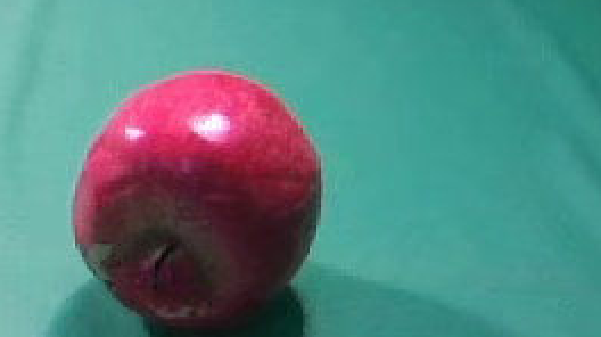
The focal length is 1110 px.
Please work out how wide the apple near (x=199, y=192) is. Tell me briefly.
7.7 centimeters
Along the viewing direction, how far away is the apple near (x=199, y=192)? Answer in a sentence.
The apple near (x=199, y=192) sits about 31.8 centimeters away.
